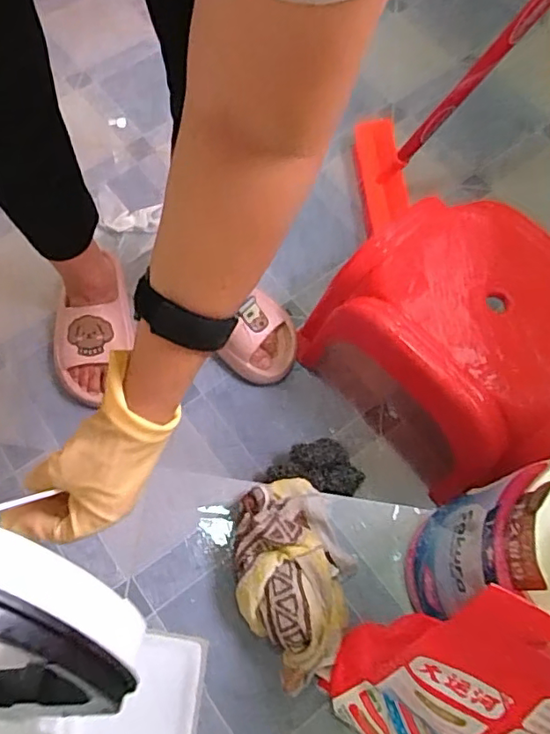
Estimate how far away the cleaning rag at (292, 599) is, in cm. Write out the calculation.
Edges: (279, 479), (300, 692)
Physical size ≈ 21.2 cm
Apparent size = √((300 − 279)² + (692 − 479)²) = 214 px
Focal length ≈ 560 px
Depth = focal length × physical size / apparent size = 560 × 21.2 / 214 = 55.5 cm
